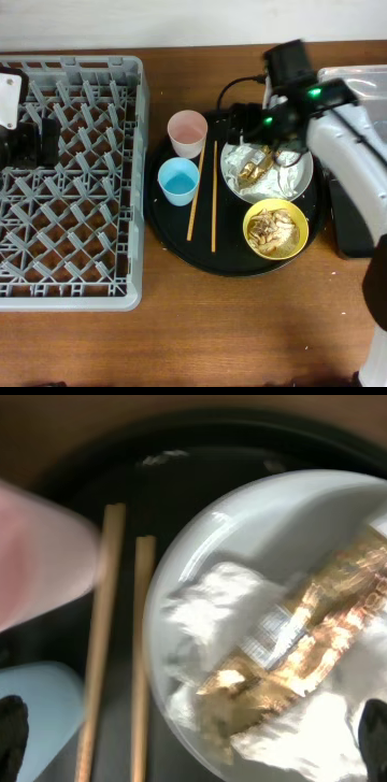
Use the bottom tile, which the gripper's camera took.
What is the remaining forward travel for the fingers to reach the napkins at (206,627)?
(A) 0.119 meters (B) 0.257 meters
A
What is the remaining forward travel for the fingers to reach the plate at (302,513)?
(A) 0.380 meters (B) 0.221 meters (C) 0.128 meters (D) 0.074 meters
C
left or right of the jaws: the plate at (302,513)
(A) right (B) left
A
